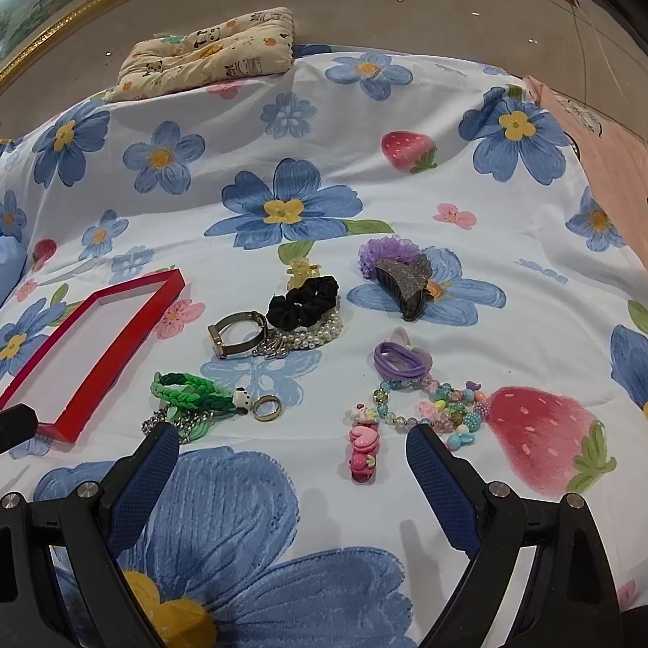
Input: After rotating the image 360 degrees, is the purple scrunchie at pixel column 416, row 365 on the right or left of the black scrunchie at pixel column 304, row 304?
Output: right
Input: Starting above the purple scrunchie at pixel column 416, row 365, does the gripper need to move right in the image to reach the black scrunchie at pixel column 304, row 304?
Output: no
